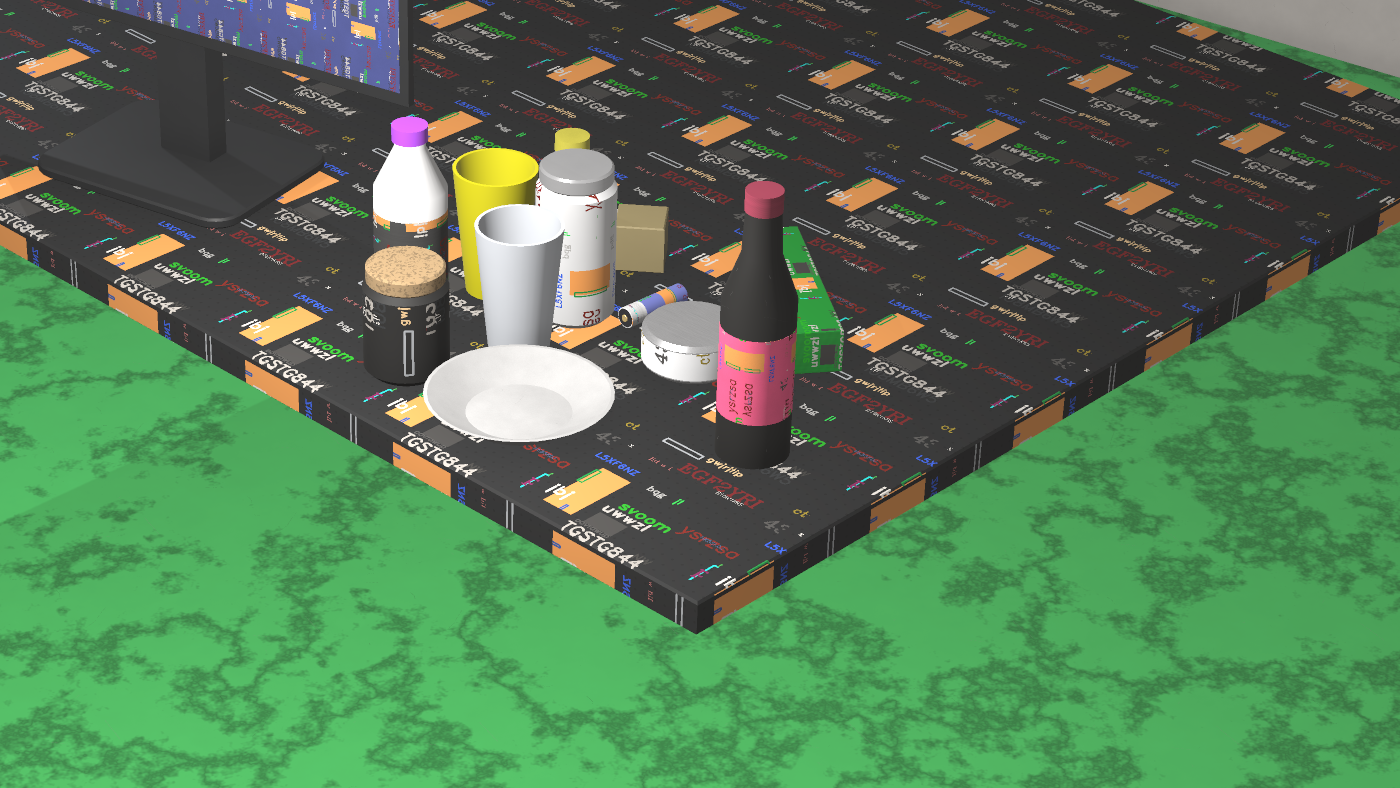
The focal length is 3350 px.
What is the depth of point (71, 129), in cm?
309.9
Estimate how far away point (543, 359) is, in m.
2.731
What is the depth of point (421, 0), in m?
3.376
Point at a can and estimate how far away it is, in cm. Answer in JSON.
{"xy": [682, 342], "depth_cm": 272.5}
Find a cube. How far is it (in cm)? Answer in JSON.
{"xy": [641, 238], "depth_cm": 288.1}
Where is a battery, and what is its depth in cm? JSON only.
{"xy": [650, 304], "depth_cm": 281.7}
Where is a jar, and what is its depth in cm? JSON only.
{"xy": [586, 233], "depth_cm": 275.9}
